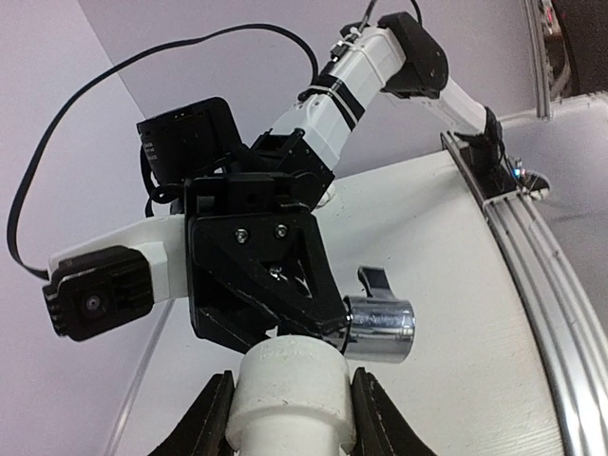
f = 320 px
| distance camera to the spot at (461, 284) (mm) | 454 |
| the spot at (269, 204) depth from viewpoint (mm) | 176 |
| nearer to lens (the spot at (430, 101) / the spot at (370, 305)) | spot at (370, 305) |
| the spot at (355, 96) behind the spot at (274, 435) (depth) (mm) | 235 |
| depth at the spot at (135, 390) (mm) | 543 |
